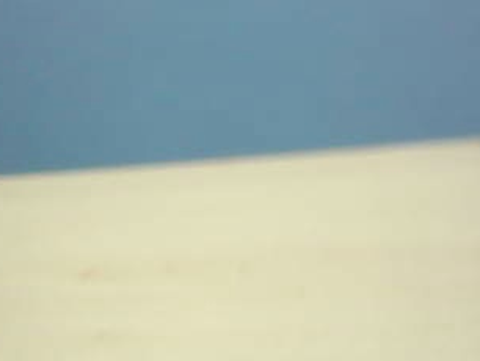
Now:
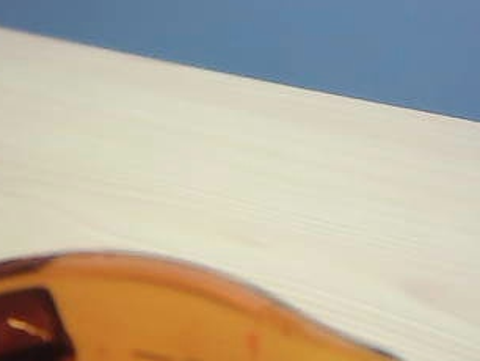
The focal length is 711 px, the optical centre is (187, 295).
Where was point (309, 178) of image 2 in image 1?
[5, 231]
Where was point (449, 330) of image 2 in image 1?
[98, 291]
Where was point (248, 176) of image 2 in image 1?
out of view
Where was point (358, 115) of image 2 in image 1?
[36, 182]
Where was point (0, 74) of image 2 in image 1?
out of view
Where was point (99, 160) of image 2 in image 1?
out of view
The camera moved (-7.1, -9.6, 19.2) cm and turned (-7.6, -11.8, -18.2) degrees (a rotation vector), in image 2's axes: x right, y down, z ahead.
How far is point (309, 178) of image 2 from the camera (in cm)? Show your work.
In image 1: (5, 231)
Lens distortion: small
Without the rotation = (5, 231) rotated by (7.6, 11.8, 18.2) degrees = (194, 108)
Parallax in x = 194 - 309 = -115 px
Pixels from centre = 194 - 187 = 7 px
Depth = (focal length × move right - pixels from centre × move ahead) / parallax = (711 × (-7.1) - 7 × 19.2) / (-115) = (-5048.1 - 134.4) / (-115) = -5182.5 / (-115) = 45.1 cm
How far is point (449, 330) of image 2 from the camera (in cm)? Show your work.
In image 1: (98, 291)
Lens distortion: small
Without the rotation = (98, 291) rotated by (7.6, 11.8, 18.2) degrees = (263, 193)
Parallax in x = 263 - 449 = -186 px
Pixels from centre = 263 - 187 = 76 px
Depth = (focal length × move right - pixels from centre × move ahead) / parallax = (711 × (-7.1) - 76 × 19.2) / (-186) = (-5048.1 - 1459.2) / (-186) = -6507.3 / (-186) = 35.0 cm
